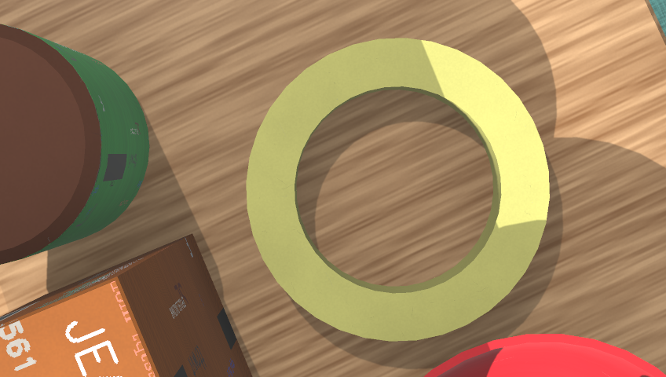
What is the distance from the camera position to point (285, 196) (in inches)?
18.61

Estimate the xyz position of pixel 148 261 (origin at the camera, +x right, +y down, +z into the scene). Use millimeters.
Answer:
(-54, 21, 376)

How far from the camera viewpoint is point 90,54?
49.5 centimetres

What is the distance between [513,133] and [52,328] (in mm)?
209

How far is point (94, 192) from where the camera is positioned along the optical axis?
1.301 ft

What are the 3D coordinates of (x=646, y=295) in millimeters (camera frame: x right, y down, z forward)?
(121, 41, 498)

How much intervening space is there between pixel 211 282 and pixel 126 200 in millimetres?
47

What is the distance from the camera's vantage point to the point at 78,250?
1.633 feet

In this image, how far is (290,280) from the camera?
1.554 ft

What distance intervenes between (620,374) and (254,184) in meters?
0.15

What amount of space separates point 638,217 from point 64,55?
0.23 m

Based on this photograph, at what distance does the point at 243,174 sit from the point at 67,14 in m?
0.09

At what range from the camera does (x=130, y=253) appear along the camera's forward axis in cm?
49.8

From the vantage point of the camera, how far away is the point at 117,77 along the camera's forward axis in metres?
0.48

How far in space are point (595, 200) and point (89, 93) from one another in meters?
0.21

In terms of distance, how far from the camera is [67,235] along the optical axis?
0.41 metres

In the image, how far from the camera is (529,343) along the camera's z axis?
45.5 cm

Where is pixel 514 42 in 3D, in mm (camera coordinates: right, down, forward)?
(70, -56, 495)
